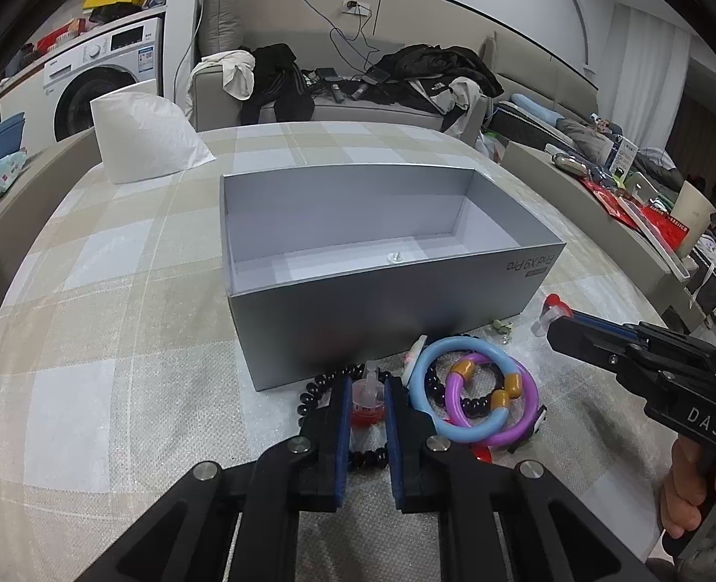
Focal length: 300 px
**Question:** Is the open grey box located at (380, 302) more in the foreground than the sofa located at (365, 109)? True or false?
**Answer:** True

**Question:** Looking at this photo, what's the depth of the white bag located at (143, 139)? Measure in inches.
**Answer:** About 9.9 inches.

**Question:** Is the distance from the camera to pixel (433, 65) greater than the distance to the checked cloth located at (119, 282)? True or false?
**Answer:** True

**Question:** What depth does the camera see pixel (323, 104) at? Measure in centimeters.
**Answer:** Looks like 104.9 centimeters.

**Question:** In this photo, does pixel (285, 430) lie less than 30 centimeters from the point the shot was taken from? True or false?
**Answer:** True

